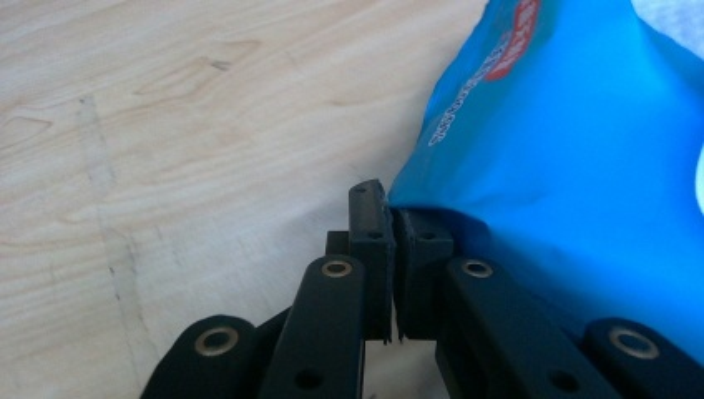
When you look at this photo, can you tell me which of the two, the spot at (110,173) or the spot at (218,283), is positioned farther away from the camera that took it?
the spot at (110,173)
How far back from the lens is the spot at (223,45)? Give it in millimetres. No need to be exact.
173 millimetres
Tell me the distance from the camera to the spot at (113,77). Give it in millimetres. No need to be exact.
170 millimetres
What's the 3D distance the spot at (435,258) to the spot at (218,283)? Give it in millimetres. No need to be exact.
84 millimetres
How far into the scene is the spot at (80,256), counting from the camera? Give it in millimetres. No need to be exact.
135 millimetres
Would the spot at (435,258) be more than 39 millimetres from the camera in this shot? Return a boolean.
true
What's the spatial distance between the spot at (223,45) and the spot at (113,77)? Give it in millimetres. No need to be exact.
54 millimetres
